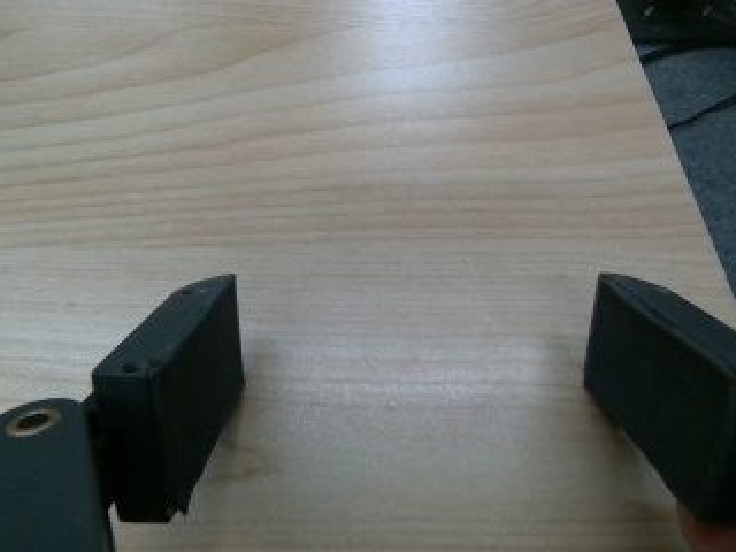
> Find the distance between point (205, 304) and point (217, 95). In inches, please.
3.6 in
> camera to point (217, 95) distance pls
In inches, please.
5.8 in
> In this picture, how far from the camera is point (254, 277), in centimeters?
11.7 cm
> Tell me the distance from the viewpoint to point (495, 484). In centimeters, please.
9.4 cm
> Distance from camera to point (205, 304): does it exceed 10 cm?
no
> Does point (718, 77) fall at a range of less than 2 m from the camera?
yes
